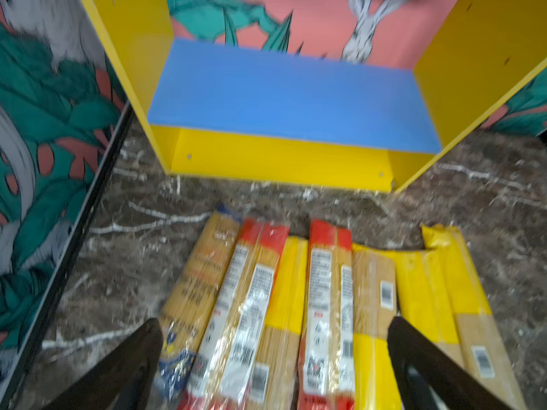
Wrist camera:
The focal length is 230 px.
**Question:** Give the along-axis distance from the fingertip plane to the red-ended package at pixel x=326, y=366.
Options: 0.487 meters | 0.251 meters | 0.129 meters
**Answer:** 0.129 meters

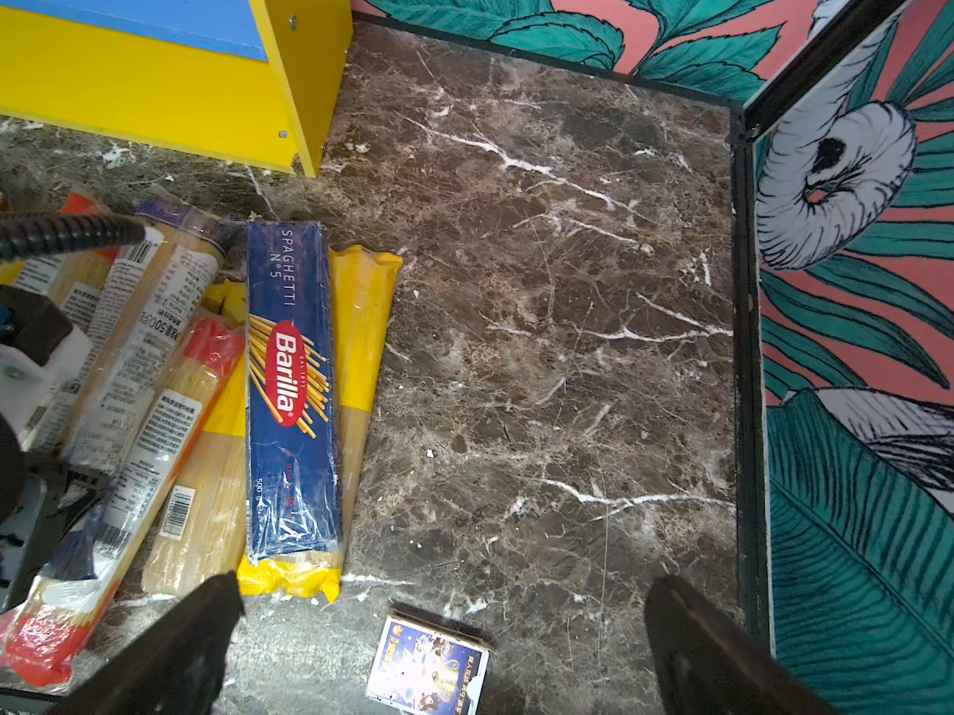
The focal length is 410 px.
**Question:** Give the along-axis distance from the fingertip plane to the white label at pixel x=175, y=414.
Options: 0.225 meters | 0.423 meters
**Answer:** 0.225 meters

